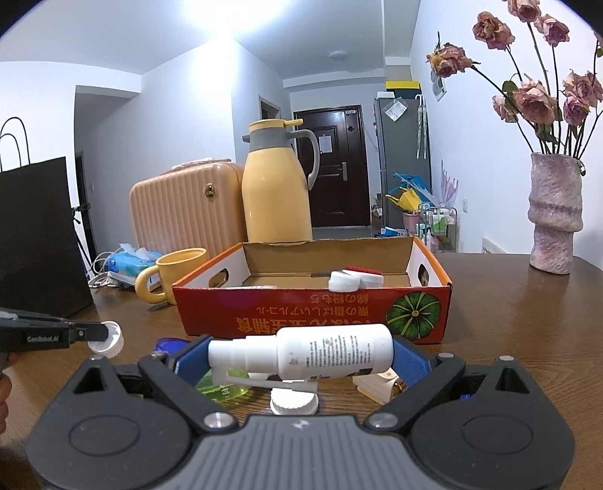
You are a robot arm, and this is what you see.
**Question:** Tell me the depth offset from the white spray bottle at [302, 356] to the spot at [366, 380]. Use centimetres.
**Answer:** 10 centimetres

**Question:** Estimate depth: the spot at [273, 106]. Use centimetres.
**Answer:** 359 centimetres

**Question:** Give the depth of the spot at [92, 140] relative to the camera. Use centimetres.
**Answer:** 301 centimetres

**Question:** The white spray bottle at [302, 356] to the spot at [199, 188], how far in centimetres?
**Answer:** 52 centimetres

